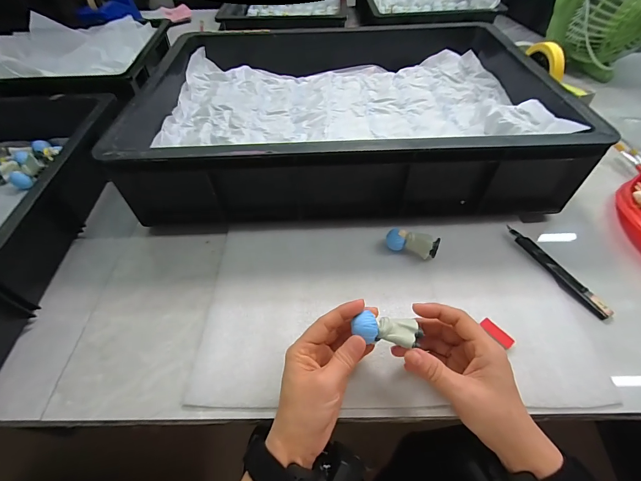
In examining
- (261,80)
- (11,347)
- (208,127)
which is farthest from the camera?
(261,80)

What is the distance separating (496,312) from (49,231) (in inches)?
21.02

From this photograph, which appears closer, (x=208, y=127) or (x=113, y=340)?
(x=113, y=340)

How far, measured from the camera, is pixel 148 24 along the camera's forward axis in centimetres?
72.5

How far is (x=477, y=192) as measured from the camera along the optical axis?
405 millimetres

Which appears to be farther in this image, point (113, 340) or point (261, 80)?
point (261, 80)

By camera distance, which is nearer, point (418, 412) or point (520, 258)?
point (418, 412)

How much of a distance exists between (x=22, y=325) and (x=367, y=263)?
397 millimetres

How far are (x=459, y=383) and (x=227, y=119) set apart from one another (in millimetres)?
472

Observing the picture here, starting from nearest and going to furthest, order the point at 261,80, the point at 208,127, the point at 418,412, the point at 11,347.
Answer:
the point at 418,412, the point at 11,347, the point at 208,127, the point at 261,80

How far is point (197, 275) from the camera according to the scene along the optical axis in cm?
39.3

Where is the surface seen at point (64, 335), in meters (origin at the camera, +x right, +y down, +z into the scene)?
(-0.282, 0.105, 0.346)

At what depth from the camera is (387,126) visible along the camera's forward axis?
19.06 inches

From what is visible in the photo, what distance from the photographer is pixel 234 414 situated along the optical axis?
0.297 m

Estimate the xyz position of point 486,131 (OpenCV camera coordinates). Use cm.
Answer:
(22.9, -15.1, 43.5)

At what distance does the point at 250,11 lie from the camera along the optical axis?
87.3cm

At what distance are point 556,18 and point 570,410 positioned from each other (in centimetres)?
74.1

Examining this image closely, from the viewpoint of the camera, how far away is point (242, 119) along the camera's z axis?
49.5 centimetres

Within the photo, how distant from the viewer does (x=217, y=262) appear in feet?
1.324

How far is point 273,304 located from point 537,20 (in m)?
1.078

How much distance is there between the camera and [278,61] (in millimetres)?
631

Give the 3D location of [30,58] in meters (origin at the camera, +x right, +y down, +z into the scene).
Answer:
(-0.692, -0.434, 0.750)

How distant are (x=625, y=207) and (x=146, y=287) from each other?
2.088ft
